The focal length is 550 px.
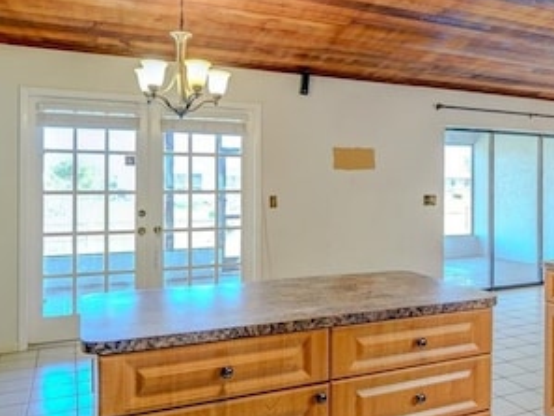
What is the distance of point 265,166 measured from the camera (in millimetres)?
5024

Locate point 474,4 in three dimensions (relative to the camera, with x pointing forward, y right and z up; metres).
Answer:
(3.90, 1.49, 1.53)

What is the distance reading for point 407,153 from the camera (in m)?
5.51

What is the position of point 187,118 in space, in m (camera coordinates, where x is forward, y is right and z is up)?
(4.83, -0.70, 0.75)

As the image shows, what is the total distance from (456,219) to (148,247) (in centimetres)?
351

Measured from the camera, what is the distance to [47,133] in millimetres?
4625

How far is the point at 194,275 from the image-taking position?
4973 mm

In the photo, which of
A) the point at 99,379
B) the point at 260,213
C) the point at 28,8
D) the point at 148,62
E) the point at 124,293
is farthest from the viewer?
the point at 260,213

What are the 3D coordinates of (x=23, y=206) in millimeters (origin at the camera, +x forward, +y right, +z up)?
(4551, -1819, 20)

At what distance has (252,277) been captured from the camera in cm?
503

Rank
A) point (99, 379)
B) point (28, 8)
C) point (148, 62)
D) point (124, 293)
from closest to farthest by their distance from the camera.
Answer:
point (99, 379)
point (124, 293)
point (148, 62)
point (28, 8)

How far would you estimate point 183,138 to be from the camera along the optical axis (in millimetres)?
4863

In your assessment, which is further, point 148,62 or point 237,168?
point 237,168

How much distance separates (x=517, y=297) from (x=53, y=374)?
4.51m

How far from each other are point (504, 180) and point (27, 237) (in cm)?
494

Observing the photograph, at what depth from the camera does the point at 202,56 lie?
4729 millimetres

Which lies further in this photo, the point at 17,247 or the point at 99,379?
the point at 17,247

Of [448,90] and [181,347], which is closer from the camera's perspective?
[181,347]

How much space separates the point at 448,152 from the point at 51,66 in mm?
3957

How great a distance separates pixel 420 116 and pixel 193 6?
262 cm

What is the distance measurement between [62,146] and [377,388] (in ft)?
12.1

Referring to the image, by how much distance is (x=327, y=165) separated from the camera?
523cm

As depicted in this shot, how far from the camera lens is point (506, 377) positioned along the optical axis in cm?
346
